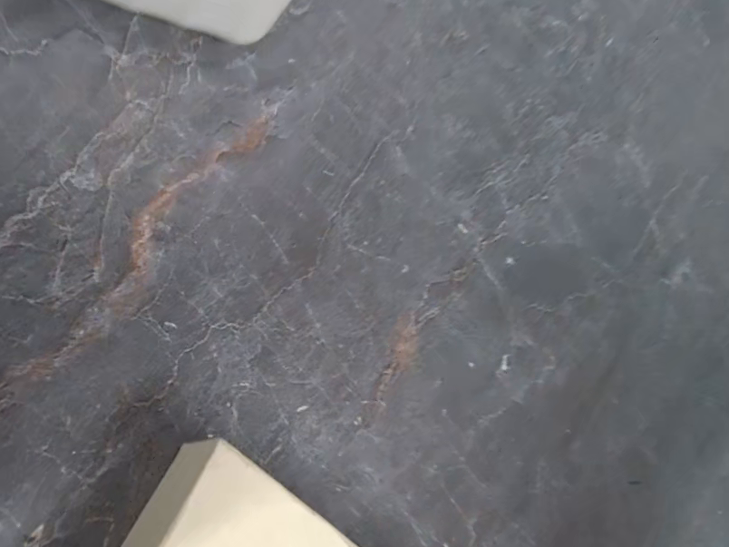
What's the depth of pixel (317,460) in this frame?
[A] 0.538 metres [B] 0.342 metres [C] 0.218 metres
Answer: C
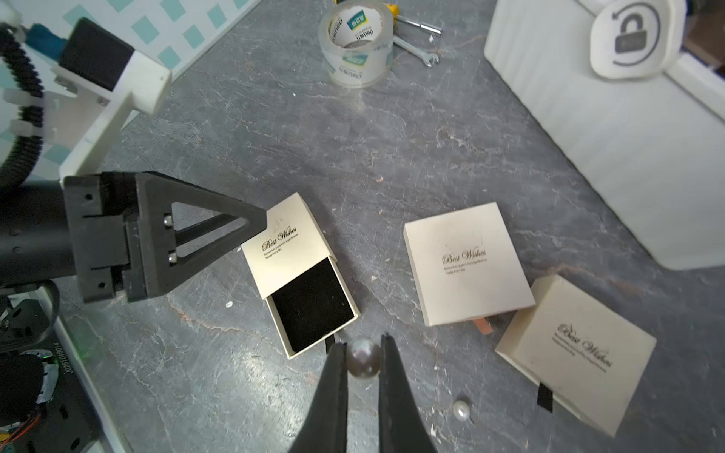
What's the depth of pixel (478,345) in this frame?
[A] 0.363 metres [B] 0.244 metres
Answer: B
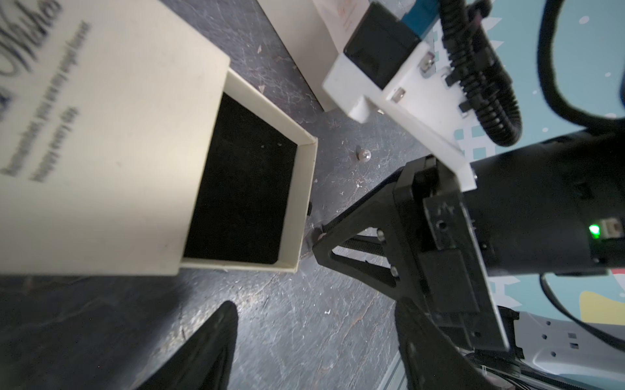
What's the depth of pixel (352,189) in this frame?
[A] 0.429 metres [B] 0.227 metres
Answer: B
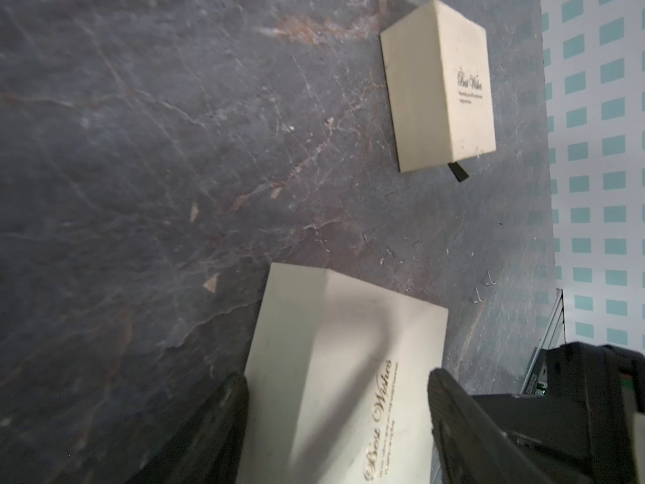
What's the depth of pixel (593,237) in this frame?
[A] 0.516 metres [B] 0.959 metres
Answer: A
